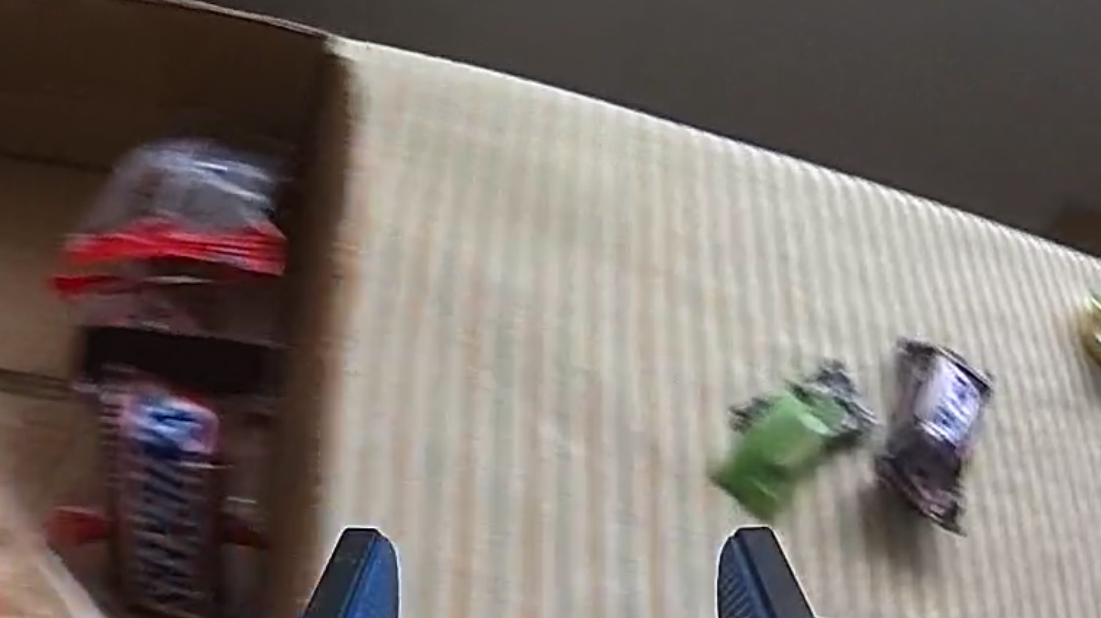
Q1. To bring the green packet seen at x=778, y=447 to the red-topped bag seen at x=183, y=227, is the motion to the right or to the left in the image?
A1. left

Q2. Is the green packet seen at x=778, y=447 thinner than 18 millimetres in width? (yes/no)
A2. no

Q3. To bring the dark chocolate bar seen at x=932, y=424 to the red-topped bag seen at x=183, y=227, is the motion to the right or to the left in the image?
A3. left

